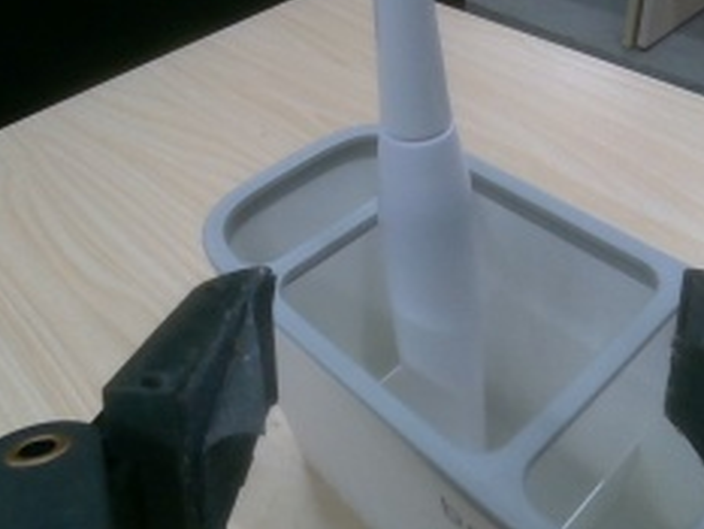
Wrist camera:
Does the utensil seen at (424, 188) lie farther from the camera than the caddy seen at (484, 506)? Answer: yes
Is pixel (545, 309) at less than 30 centimetres from the camera? Answer: yes
what depth is pixel (64, 1) at
Round it. Use a full sentence. Answer: In camera coordinates, pixel (64, 1) has a depth of 68 centimetres.
Please tell me the depth of pixel (620, 89) as seen from the camera. Round it. Use a full sentence. Answer: The camera is separated from pixel (620, 89) by 40 centimetres.
Need depth of pixel (415, 448) from the camera. Round it. Use a full sentence. Answer: Looking through the camera, pixel (415, 448) is about 13 centimetres away.
I'd like the distance from the camera to pixel (463, 527). Round it. Use a full sentence. Answer: The z-distance from the camera to pixel (463, 527) is 13 centimetres.
Would you say pixel (77, 267) lies more than 20 centimetres from where the camera is? Answer: yes
